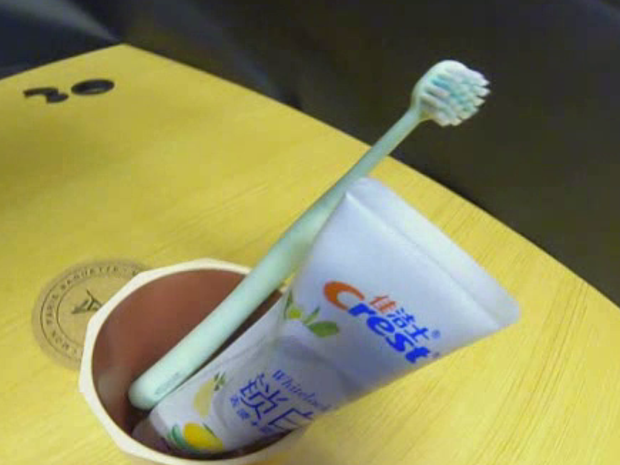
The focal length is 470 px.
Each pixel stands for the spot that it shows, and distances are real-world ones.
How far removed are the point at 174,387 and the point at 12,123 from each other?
44.1 cm

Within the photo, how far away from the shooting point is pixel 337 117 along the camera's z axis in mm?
468

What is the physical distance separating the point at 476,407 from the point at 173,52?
58.0 cm

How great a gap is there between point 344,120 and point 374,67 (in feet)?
0.287

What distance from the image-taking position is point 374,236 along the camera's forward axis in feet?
0.295

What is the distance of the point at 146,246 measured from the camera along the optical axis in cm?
30.5

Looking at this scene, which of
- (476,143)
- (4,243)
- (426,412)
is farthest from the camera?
(476,143)

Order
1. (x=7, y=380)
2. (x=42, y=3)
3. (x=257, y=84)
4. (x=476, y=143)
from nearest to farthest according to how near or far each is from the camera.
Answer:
(x=7, y=380)
(x=476, y=143)
(x=257, y=84)
(x=42, y=3)

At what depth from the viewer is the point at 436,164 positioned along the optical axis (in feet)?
1.383

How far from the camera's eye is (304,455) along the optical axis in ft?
0.690

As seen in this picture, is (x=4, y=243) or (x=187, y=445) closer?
(x=187, y=445)

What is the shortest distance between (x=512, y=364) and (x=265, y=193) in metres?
0.241

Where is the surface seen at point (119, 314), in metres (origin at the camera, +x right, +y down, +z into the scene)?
(-0.067, 0.033, 0.150)

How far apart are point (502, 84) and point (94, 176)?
1.132 ft

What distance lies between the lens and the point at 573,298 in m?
0.349

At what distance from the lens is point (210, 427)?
130mm

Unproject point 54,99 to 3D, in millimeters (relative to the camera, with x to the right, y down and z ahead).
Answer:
(-295, -193, 471)

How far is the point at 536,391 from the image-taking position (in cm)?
26.9

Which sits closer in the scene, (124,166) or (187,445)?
(187,445)

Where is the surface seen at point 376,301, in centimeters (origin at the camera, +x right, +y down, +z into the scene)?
(1.4, 1.5, 9.1)

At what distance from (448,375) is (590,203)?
0.660 feet

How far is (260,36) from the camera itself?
0.444 meters
